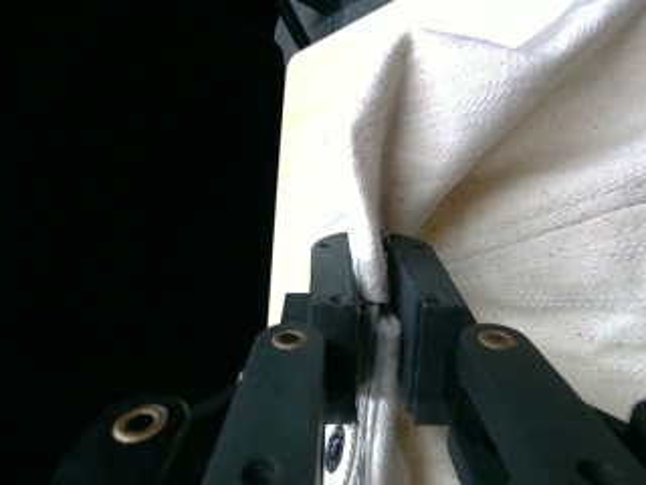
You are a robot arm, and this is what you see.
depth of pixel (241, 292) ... 53 in
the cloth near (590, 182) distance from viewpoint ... 7 in
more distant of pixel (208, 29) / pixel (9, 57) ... pixel (208, 29)
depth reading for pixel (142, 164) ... 47 in
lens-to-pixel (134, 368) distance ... 46 in
